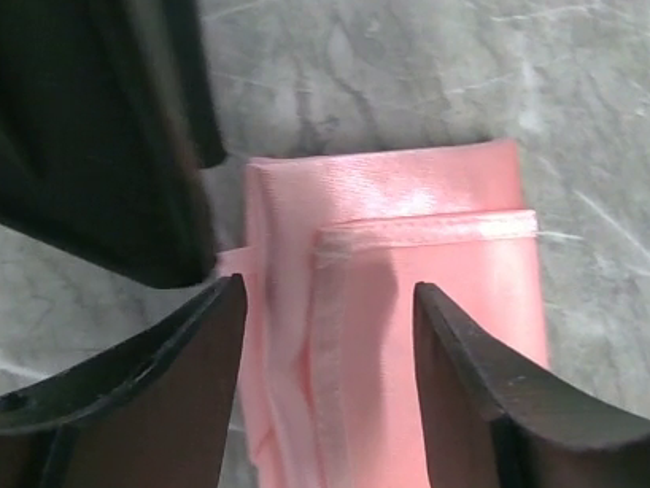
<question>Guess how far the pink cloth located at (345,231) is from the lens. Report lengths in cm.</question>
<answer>about 16.0 cm</answer>
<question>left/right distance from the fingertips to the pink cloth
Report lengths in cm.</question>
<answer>right: 0.4 cm</answer>
